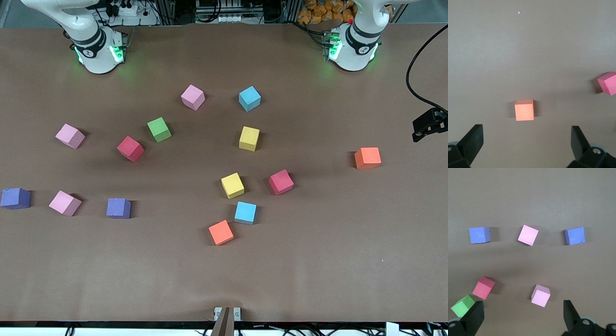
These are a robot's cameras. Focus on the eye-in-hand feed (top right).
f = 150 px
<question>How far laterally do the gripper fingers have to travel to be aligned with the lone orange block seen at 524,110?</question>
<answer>Left: 3.3 cm.</answer>
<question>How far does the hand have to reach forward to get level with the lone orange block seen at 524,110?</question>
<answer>Roughly 35.5 cm.</answer>
